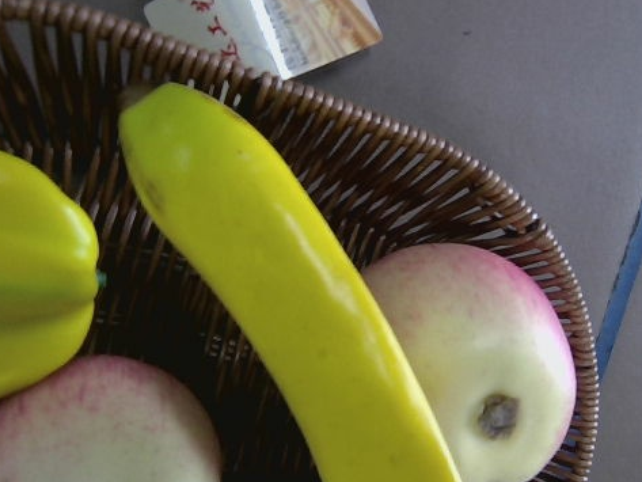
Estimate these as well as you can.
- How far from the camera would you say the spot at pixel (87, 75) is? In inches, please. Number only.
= 6.7
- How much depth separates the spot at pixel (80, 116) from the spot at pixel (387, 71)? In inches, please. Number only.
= 1.7
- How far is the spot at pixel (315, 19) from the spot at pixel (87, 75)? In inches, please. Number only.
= 3.0
